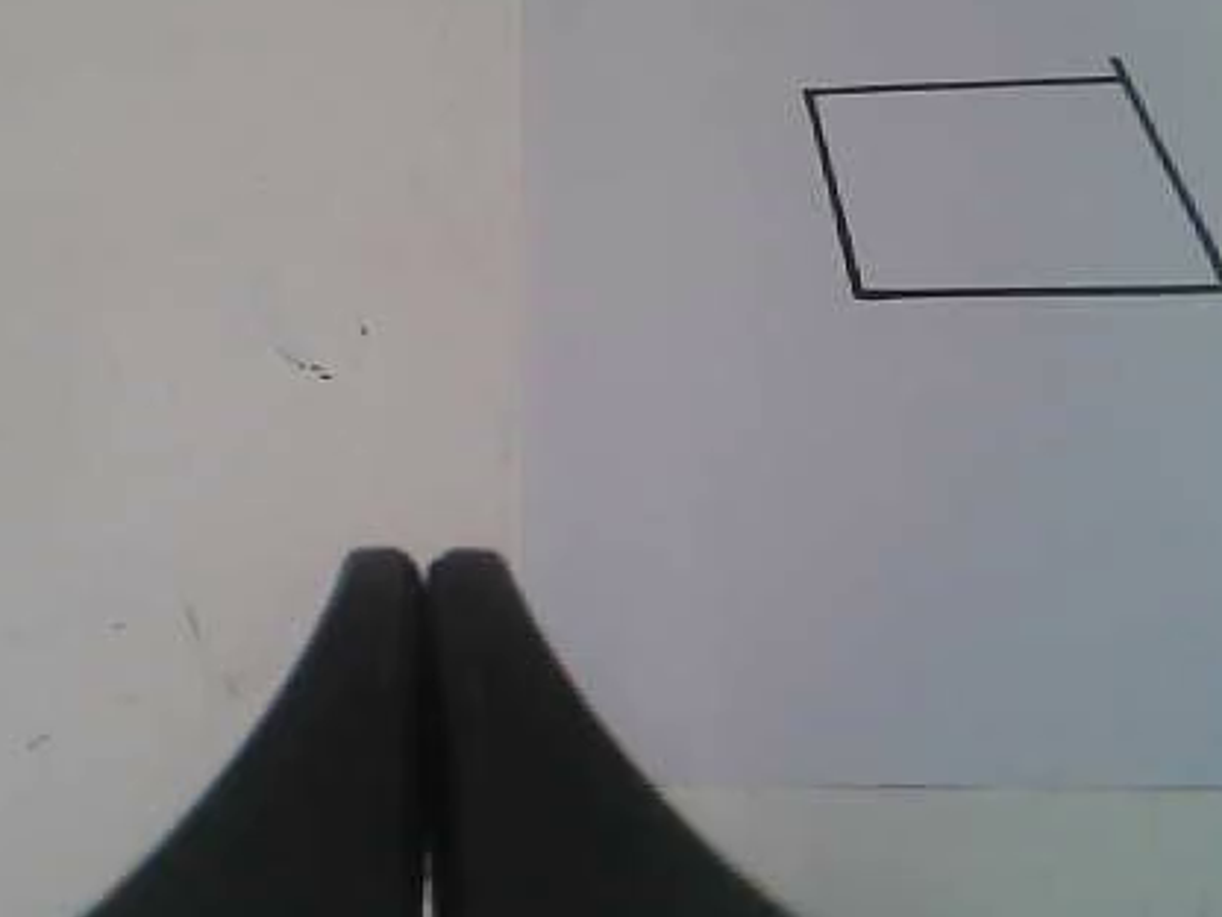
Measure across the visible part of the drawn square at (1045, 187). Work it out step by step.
Actual size ≈ 8.2 cm
Endpoints: (833, 207), (1178, 175)
Size in pixels = sqrt((1178 - 833)^2 + (207 - 175)^2) = 346 px
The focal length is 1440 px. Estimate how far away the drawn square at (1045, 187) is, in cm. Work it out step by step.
Depth = focal length * actual size / size in pixels = 1440 * 8.2 / 346 = 34.1 cm
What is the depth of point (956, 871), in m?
0.23
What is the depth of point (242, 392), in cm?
32.7
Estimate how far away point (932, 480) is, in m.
0.29
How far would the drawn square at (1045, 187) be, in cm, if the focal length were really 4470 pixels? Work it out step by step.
Depth = focal length * actual size / size in pixels = 4470 * 8.2 / 346 = 105.9 cm
